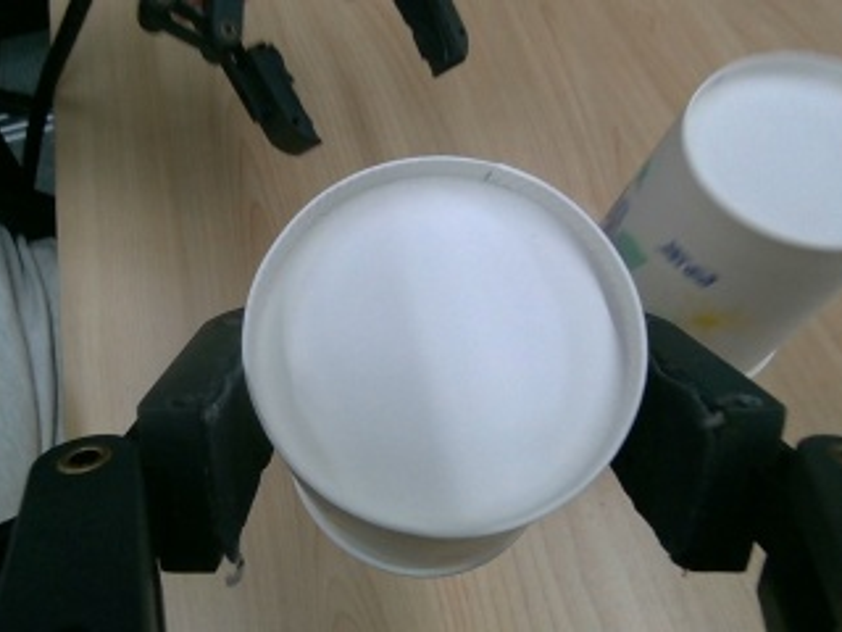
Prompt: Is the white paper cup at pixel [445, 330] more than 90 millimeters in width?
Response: No

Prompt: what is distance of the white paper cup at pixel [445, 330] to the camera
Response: 79 millimeters.

